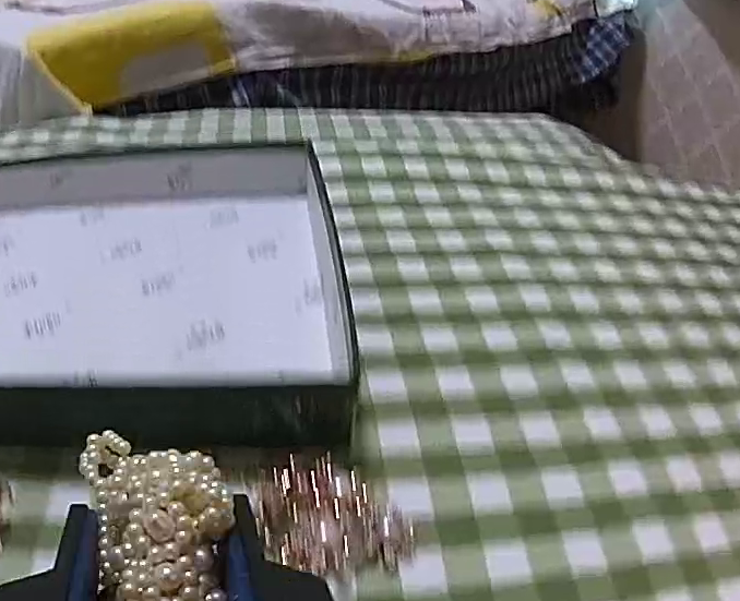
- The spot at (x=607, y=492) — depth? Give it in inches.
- I'd estimate 9.1 inches.
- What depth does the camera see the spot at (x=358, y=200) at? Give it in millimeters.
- It's 404 millimeters away.
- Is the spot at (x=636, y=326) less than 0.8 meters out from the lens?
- Yes
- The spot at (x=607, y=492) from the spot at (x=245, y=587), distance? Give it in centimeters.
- I get 17.8 centimeters.
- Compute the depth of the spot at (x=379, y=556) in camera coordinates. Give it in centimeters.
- Close to 19.9 centimeters.
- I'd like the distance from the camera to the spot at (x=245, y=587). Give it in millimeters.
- The spot at (x=245, y=587) sits about 91 millimeters away.
